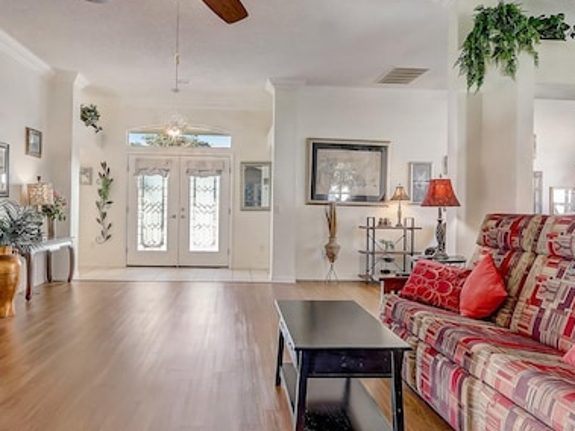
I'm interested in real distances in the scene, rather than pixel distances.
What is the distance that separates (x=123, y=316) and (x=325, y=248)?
3.41 metres

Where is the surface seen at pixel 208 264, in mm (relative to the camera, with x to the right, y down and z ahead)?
(-1386, 854, 8123)

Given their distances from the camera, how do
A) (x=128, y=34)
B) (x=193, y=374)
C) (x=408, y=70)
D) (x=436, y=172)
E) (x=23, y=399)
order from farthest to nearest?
(x=436, y=172), (x=408, y=70), (x=128, y=34), (x=193, y=374), (x=23, y=399)

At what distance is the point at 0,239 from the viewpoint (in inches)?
163

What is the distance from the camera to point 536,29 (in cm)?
374

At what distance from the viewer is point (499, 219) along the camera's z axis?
3234mm

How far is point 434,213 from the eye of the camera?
7.42m

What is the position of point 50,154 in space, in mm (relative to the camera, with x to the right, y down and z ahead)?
(-3274, -849, 6261)

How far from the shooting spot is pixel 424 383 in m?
2.58

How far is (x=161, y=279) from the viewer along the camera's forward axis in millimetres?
6672

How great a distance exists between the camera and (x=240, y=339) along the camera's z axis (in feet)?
12.6

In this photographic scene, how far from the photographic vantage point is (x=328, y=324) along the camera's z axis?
2367 mm

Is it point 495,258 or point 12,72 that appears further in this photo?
point 12,72

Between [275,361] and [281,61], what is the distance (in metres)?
3.86

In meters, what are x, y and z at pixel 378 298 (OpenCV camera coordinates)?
(1.10, 1.01, 5.90)

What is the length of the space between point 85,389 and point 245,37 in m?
3.76

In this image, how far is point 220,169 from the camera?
8085mm

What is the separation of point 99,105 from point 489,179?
6236 mm

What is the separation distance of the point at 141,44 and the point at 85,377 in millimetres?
3694

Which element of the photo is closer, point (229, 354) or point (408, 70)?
point (229, 354)

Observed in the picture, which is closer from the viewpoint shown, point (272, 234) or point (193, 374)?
point (193, 374)

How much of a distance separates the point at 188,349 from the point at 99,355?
64cm

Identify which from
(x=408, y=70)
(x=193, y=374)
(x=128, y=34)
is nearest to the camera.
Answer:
(x=193, y=374)
